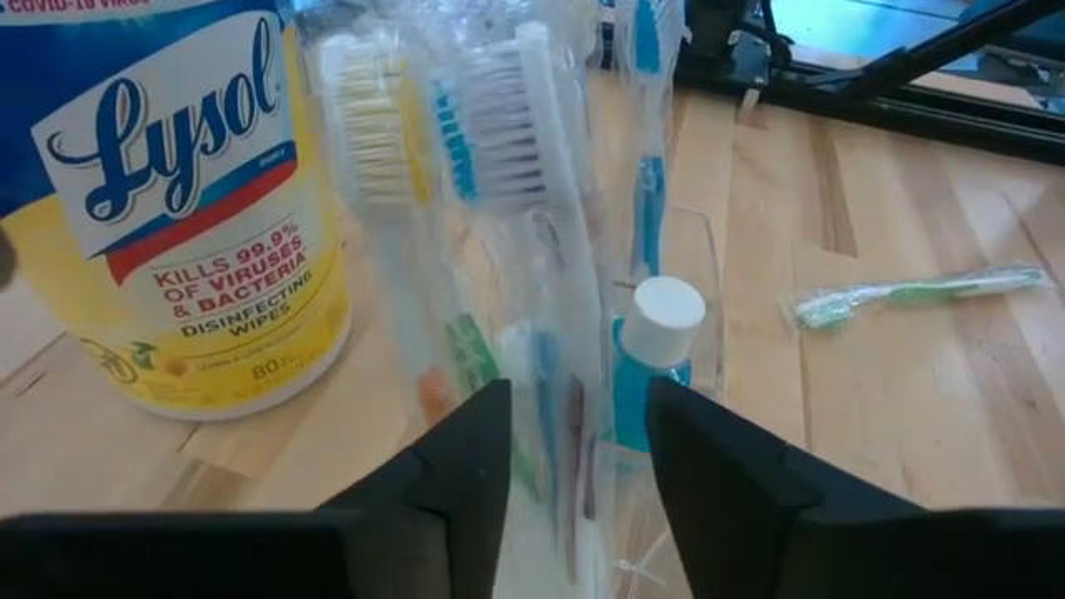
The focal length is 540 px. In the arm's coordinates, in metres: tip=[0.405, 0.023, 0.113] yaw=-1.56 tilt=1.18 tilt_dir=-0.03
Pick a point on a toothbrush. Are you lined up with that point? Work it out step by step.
Toothbrush: at (656, 57)
Spot straight below the gripper: below the image
Offset right in the image ≈ 0.017 m
Offset up in the image ≈ 0.075 m
Image right, in the arm's axes = (cos(yaw), sin(yaw)) = (cos(-1.56), sin(-1.56)) = (0.011, -1.000)
Image up, in the arm's axes = (-sin(yaw), cos(yaw)) = (1.000, 0.011)
Move = offset right × image right + offset up × image up = 0.017 × (0.011, -1.000) + 0.075 × (1.000, 0.011) = (0.075, -0.016) m
Goal = tip + move = (0.405, 0.023) + (0.075, -0.016) = (0.480, 0.007) m
Length of the move = √(0.075² + (-0.016)²) = 0.077 m
Lined up (within 0.02 m)? 0.077 ≥ 0.02, so no
